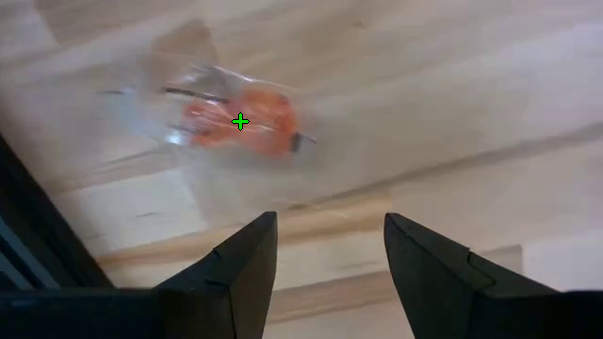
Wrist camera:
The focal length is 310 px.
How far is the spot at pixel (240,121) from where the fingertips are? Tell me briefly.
The fingertips are 5.2 cm from the spot at pixel (240,121).
